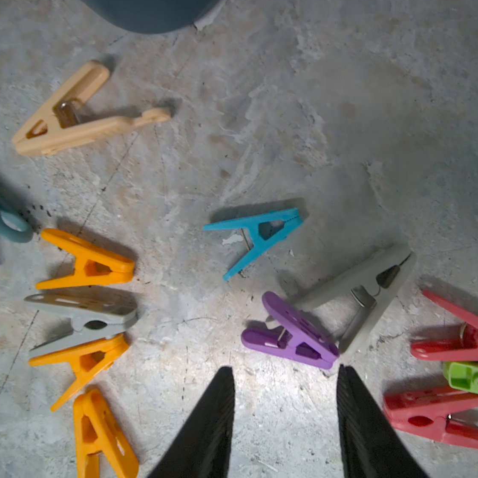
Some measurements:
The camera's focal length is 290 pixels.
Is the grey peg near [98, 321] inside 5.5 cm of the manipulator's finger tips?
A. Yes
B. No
B.
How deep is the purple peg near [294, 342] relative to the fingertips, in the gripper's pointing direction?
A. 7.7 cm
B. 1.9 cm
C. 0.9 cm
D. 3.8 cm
D.
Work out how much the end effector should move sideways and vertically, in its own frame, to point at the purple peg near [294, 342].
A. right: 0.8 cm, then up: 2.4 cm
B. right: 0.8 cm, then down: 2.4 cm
B.
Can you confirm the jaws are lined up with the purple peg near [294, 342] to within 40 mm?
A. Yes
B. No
A.
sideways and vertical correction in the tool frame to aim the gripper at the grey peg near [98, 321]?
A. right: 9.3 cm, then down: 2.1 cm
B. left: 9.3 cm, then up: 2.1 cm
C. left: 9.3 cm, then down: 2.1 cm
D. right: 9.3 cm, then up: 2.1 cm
C.
